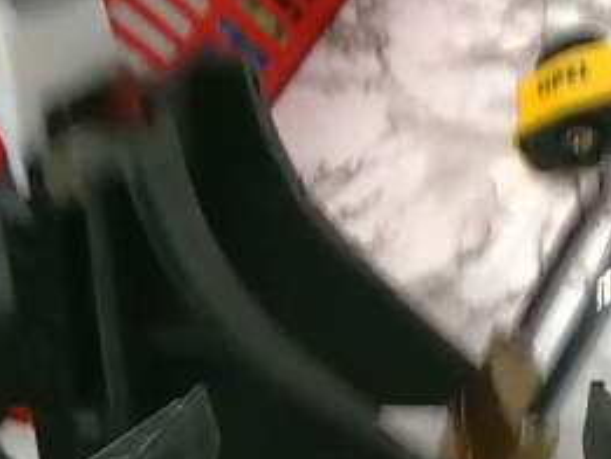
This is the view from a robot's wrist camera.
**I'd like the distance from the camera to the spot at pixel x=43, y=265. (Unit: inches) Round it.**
around 7 in

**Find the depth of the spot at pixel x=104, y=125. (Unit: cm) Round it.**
around 20 cm

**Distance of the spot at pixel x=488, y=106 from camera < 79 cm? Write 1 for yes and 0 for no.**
1

